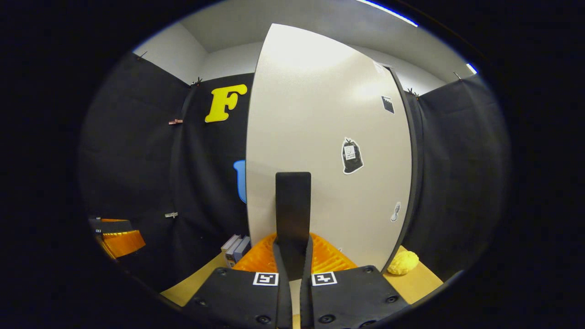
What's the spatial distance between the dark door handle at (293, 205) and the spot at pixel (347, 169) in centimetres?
~7.8 cm
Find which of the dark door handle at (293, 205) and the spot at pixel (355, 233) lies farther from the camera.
the spot at pixel (355, 233)
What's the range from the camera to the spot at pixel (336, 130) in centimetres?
~15.2 cm
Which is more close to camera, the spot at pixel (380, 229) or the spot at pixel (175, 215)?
the spot at pixel (380, 229)
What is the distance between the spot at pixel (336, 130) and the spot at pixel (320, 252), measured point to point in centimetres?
~13.8 cm
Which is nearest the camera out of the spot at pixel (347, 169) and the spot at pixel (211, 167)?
the spot at pixel (347, 169)
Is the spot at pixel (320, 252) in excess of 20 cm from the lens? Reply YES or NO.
NO
